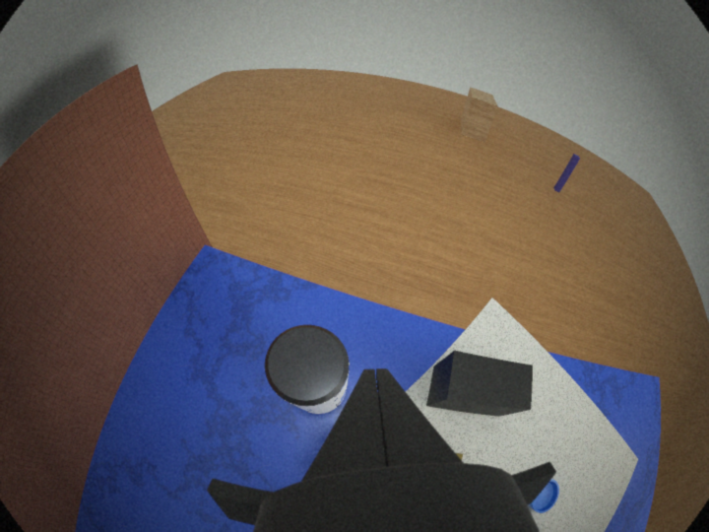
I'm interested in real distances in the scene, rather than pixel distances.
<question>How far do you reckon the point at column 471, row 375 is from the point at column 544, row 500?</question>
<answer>25 centimetres.</answer>
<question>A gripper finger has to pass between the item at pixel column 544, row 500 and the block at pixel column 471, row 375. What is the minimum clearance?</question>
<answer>12 centimetres.</answer>
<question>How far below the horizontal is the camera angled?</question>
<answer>55 deg.</answer>
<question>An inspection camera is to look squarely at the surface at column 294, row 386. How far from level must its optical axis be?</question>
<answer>90 deg.</answer>
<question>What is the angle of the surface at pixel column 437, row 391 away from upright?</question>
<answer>0 deg.</answer>
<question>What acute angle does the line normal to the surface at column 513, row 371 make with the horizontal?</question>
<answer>90 deg.</answer>
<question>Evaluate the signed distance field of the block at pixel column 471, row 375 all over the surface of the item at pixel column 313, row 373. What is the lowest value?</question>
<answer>10 centimetres.</answer>
